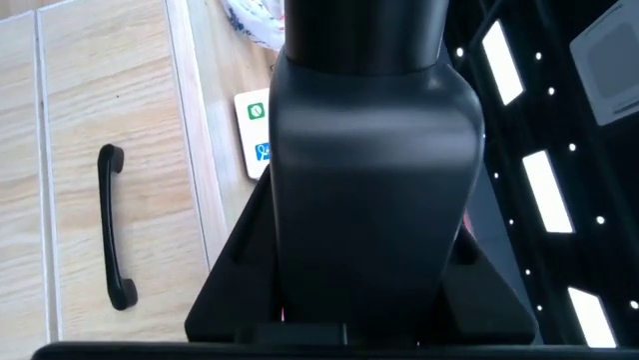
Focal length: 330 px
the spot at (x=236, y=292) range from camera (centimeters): 7
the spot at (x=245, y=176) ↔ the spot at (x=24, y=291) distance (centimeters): 20
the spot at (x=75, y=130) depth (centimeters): 29
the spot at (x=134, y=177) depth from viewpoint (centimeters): 27
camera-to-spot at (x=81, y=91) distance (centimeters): 29
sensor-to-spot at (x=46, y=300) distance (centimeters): 26
